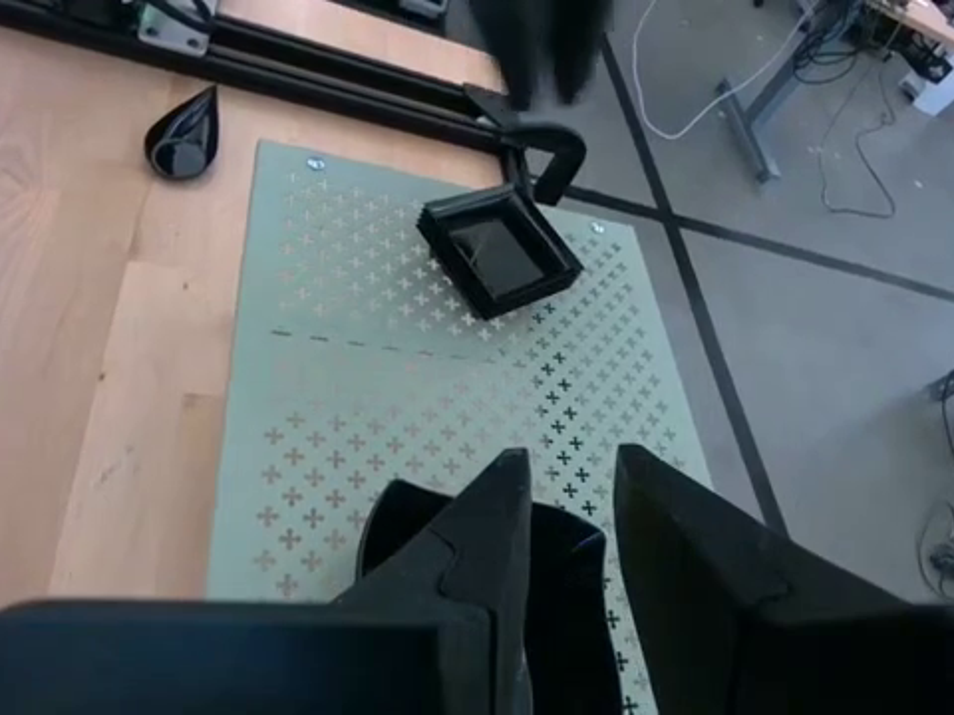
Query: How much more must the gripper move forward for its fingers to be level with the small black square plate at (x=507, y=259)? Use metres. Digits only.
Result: 0.232
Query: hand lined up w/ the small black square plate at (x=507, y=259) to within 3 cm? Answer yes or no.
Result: Yes.
